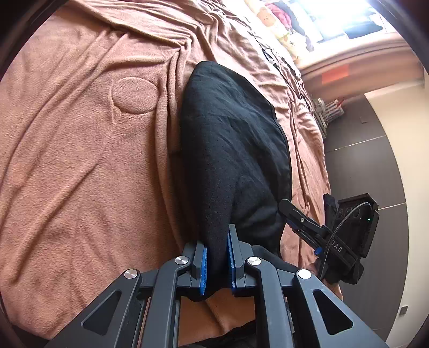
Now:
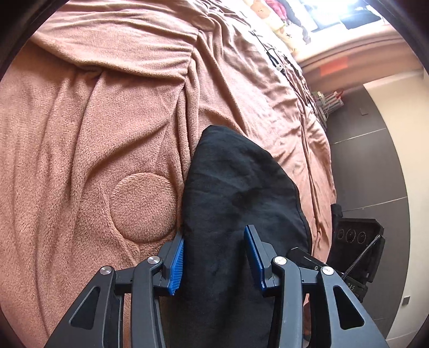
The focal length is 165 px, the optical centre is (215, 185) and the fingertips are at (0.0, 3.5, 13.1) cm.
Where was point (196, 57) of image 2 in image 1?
[193, 37]
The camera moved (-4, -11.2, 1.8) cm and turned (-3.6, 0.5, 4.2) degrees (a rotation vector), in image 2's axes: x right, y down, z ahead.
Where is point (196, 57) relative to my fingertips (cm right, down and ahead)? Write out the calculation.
Match in image 1: (193, 37)
Lens distortion: too large to triangulate
Depth ≈ 18.6 cm
Right of the camera ≈ -2.9 cm
Down from the camera ≈ -18.8 cm
Offset = (right, down, depth) − fingertips = (-2.9, -18.8, 18.6) − (0.0, 3.5, 13.1) = (-2.9, -22.3, 5.5) cm
Between the fingers? no
